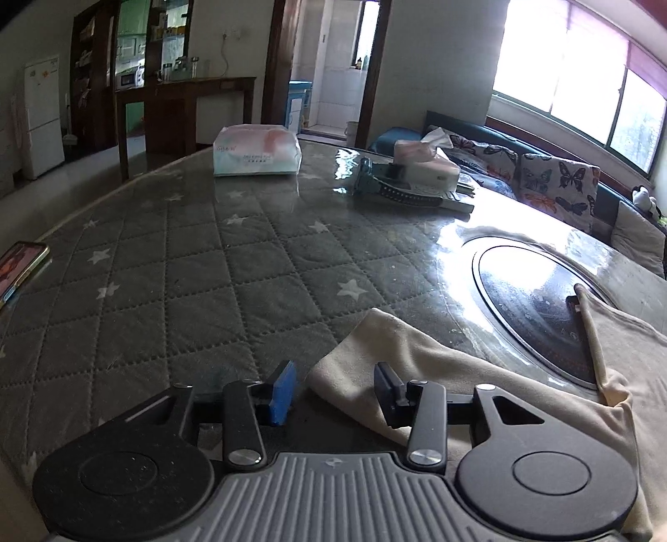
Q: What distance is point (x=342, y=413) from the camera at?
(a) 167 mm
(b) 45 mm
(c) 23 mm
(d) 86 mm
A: a
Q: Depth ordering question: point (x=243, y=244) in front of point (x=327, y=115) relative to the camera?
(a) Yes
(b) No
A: a
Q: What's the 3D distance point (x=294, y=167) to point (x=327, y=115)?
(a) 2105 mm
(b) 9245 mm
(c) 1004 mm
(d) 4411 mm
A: d
